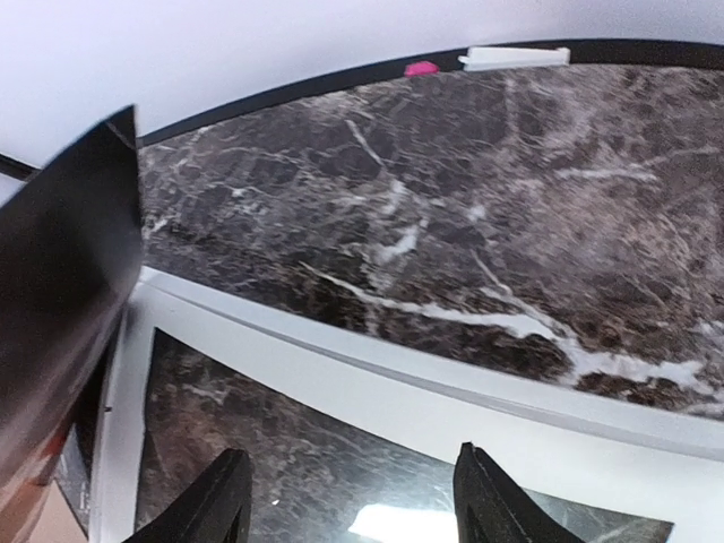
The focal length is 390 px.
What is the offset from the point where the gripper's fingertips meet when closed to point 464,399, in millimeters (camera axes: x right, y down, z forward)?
(46, 1, 57)

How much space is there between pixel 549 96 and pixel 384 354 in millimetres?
148

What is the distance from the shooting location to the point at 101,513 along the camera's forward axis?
0.840ft

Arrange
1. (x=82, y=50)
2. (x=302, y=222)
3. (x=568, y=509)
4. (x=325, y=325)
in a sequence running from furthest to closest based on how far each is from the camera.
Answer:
(x=82, y=50), (x=302, y=222), (x=325, y=325), (x=568, y=509)

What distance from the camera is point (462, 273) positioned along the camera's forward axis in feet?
0.542

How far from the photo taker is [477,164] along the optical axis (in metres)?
0.172

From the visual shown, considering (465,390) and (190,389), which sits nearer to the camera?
(465,390)

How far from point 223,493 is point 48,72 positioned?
42.2 cm

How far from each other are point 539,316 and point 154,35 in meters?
0.309

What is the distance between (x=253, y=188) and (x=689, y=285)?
9.65 inches

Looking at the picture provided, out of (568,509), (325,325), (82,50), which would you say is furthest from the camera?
(82,50)

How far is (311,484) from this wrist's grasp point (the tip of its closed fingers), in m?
0.103

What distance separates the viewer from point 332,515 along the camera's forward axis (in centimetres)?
16.7

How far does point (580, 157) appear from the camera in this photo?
14.7cm

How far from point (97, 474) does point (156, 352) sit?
0.482 feet

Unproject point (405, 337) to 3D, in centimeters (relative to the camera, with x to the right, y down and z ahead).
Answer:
(2.4, 2.9, 17.1)

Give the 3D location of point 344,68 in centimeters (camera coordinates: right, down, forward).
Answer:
(-0.5, -14.3, 24.6)

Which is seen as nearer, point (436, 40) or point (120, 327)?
point (436, 40)

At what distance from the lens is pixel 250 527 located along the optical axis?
0.188m

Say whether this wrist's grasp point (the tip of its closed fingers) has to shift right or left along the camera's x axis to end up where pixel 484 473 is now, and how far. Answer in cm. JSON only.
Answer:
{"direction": "right", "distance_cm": 2.9}

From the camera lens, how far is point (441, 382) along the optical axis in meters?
0.157

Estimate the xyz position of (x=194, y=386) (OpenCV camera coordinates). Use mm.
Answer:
(-104, 75, 234)

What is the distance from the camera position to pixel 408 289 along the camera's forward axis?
0.176 meters

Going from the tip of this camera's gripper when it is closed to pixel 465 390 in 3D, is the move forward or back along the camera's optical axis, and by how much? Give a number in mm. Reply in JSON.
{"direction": "forward", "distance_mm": 58}

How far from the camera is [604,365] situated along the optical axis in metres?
0.126

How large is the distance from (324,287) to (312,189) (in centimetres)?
6.0
